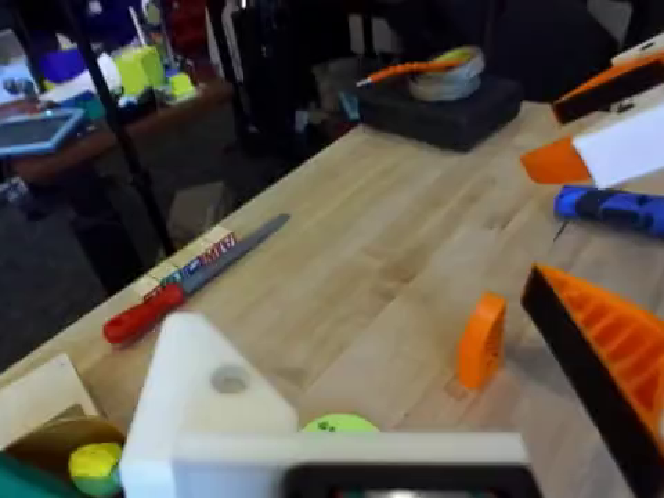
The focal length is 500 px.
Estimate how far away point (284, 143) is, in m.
2.642
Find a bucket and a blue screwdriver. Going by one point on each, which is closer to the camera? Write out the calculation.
Bucket: pixel (64, 450), depth ≈ 40.2 cm
Blue screwdriver: pixel (650, 219), depth ≈ 56.2 cm
Compare the depths: 40.2 < 56.2
Closer: bucket
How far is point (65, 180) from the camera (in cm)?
146.2
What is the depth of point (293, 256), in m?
0.670
